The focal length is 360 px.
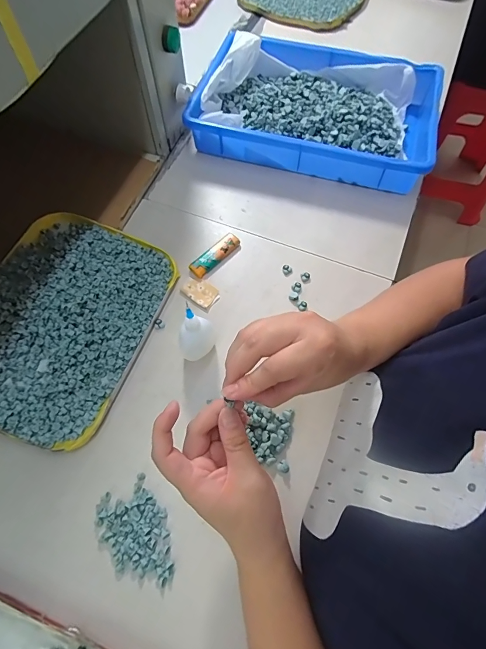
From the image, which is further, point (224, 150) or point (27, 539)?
point (224, 150)

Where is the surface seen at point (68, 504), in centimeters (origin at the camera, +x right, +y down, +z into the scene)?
(-17.6, 18.1, 35.7)

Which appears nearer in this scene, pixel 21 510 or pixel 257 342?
pixel 257 342

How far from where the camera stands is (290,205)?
1.745 ft

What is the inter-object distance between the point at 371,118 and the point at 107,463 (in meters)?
0.620

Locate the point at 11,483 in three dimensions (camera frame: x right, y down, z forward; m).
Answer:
(-0.235, 0.162, 0.362)

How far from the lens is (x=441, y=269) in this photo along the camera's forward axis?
0.378 m

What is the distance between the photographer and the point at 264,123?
575mm

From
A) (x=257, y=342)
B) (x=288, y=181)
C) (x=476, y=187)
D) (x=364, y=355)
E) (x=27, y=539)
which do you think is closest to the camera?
(x=257, y=342)

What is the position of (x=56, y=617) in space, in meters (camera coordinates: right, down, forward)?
(-0.167, 0.263, 0.319)

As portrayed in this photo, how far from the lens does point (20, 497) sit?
35.7 centimetres

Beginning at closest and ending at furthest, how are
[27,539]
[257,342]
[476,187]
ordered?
[257,342] < [27,539] < [476,187]

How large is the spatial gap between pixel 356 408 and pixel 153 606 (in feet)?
0.848

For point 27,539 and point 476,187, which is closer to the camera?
point 27,539

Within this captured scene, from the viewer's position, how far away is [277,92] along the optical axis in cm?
59.1

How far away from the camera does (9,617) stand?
31.8 cm

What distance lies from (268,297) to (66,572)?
359 mm

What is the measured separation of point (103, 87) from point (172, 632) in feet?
2.084

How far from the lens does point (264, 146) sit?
20.69 inches

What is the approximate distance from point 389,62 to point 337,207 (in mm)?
279

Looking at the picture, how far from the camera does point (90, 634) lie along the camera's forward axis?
12.35 inches

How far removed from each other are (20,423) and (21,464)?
0.135ft

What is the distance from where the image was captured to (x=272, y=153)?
1.752 feet
